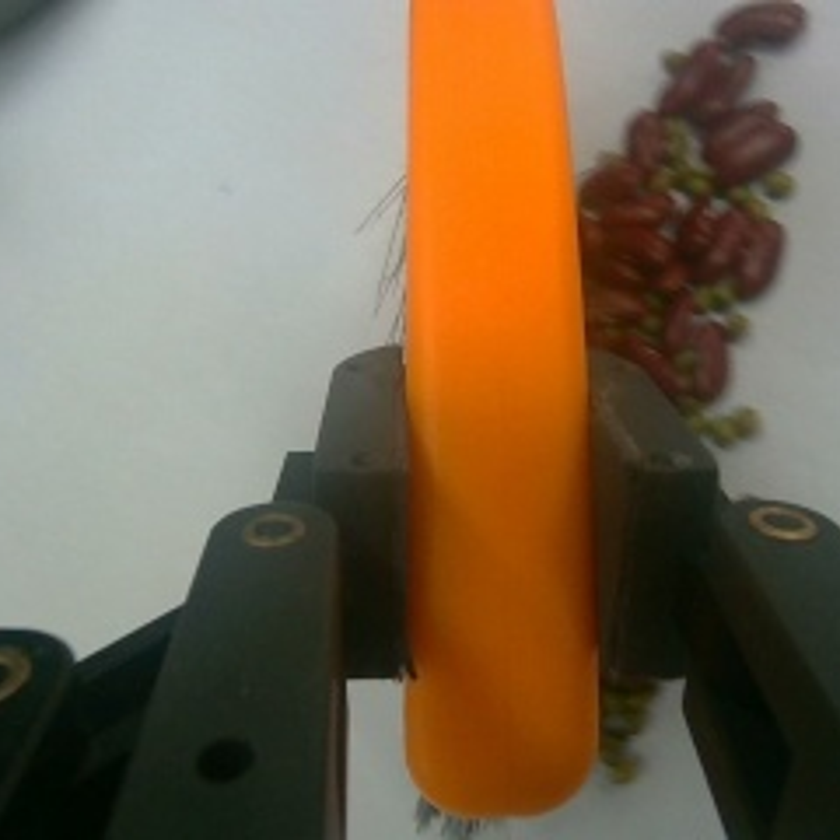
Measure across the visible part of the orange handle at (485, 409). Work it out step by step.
Actual size ≈ 2.1 cm
Opposite edges: (407, 409), (586, 409)
Apparent size = 586 - 407 = 179 px
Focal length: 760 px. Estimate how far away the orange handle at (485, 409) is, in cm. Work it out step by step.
Depth = focal length * actual size / apparent size = 760 * 2.1 / 179 = 8.9 cm
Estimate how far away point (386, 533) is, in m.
0.078
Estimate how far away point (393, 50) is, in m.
0.200
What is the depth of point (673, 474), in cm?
7.6
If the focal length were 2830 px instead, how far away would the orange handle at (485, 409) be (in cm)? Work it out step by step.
Depth = focal length * actual size / apparent size = 2830 * 2.1 / 179 = 33.2 cm
